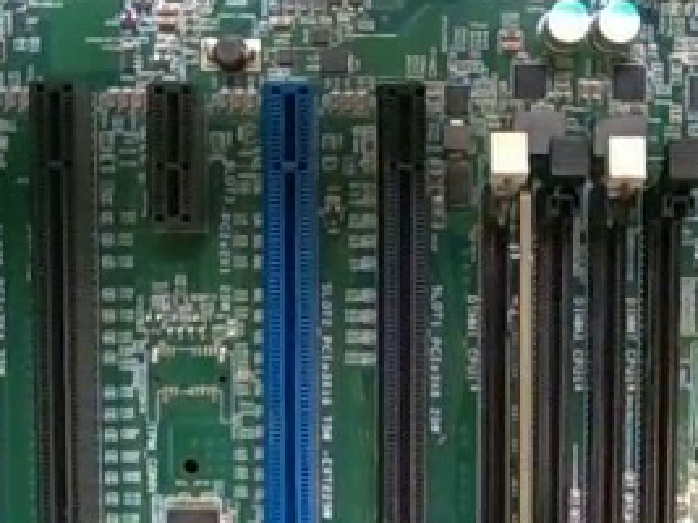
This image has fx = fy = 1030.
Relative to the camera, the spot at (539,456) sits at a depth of 0.193 metres.
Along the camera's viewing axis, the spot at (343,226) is 0.198 metres out.
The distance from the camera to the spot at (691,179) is 0.176 metres.
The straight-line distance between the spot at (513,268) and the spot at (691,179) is 0.037 metres.
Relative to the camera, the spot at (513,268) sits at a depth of 0.194 metres.
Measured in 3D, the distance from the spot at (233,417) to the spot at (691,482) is 0.089 metres.
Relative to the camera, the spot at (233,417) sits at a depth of 0.198 metres.
